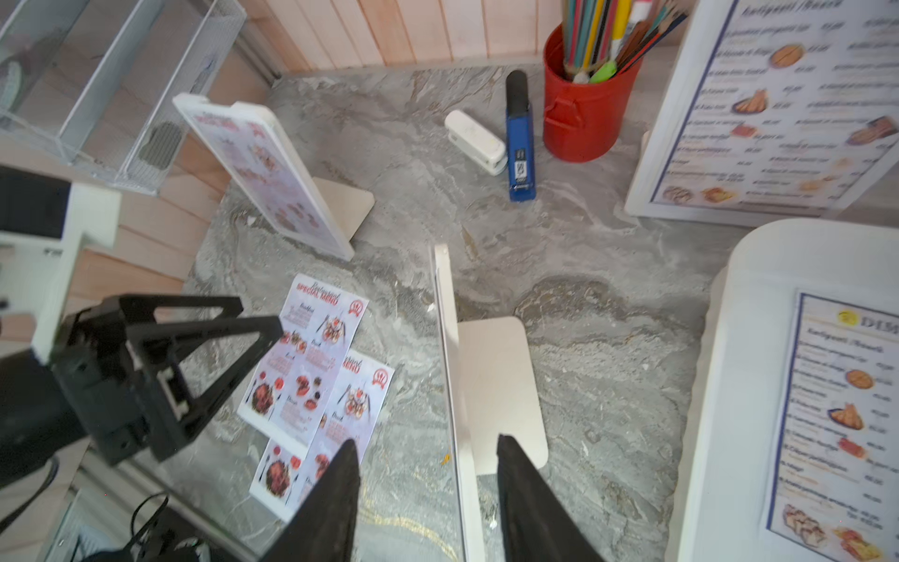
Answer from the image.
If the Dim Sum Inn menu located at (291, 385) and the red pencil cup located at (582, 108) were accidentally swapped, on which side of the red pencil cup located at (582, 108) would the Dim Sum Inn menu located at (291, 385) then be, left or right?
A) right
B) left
A) right
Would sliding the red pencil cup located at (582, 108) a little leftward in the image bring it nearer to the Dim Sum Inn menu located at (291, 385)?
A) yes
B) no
A) yes
